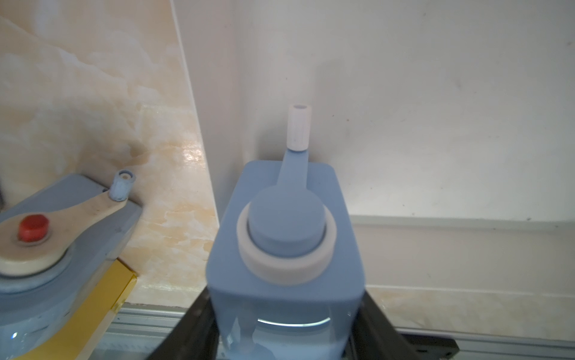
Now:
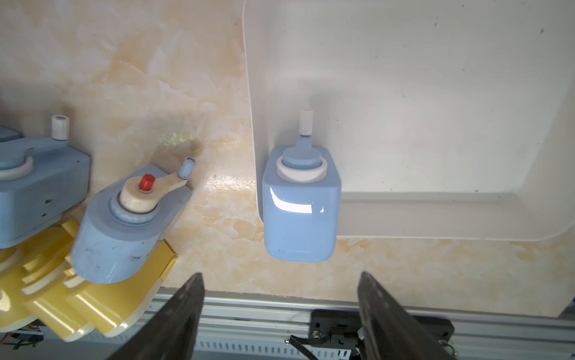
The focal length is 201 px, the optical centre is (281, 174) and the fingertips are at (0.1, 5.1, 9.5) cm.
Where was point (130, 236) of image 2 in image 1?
[10, 316]
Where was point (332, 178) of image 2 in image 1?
[345, 258]
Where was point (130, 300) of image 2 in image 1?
[65, 351]
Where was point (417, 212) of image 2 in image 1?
[446, 246]
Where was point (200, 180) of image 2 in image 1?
[152, 194]
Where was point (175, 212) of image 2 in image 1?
[109, 248]
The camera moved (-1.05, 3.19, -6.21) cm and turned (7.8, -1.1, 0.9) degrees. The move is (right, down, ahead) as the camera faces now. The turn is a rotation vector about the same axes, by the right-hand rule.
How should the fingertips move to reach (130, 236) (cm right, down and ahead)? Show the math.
Same point in image 1: (10, 316)
Lens distortion: small
Corrected for the turn = (10, 316) rotated by (-7.8, 1.1, -0.9) degrees = (-7, 362)
Parallax in x = -7 - 130 = -137 px
Pixels from centre = -7 - 281 = -288 px
Depth = (focal length * move right - pixels from centre * move ahead) / parallax = (201 * (-1.05) - (-288) * (-6.21)) / (-137) = (-211.05 - 1788.48) / (-137) = -1999.53 / (-137) = 14.6 cm
Right of the camera ~ -11.0 cm
Down from the camera ~ 4.2 cm
Offset = (right, down, depth) - fingertips = (-11.0, 4.2, 14.6) - (0.1, 5.1, 9.5) = (-11.1, -0.9, 5.1) cm
Would the fingertips close on that exact spot? no
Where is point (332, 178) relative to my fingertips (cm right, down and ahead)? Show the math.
Same point in image 1: (345, 258)
Lens distortion: small
Corrected for the turn = (345, 258) rotated by (-7.8, 1.1, -0.9) degrees = (356, 292)
Parallax in y = 292 - 178 = 114 px
Pixels from centre = 292 - 174 = 118 px
Depth = (focal length * move down - pixels from centre * move ahead) / parallax = (201 * 3.19 - 118 * (-6.21)) / 114 = (641.19 - (-732.78)) / 114 = 1373.97 / 114 = 12.1 cm
Right of the camera = (x - centre x) * depth / focal length = (332 - 281) * 12.1 / 201 = 3.1 cm
Down from the camera = (y - centre y) * depth / focal length = (178 - 174) * 12.1 / 201 = 0.2 cm
Offset = (right, down, depth) - fingertips = (3.1, 0.2, 12.1) - (0.1, 5.1, 9.5) = (3.0, -4.9, 2.6) cm
Would the fingertips close on that exact spot? no
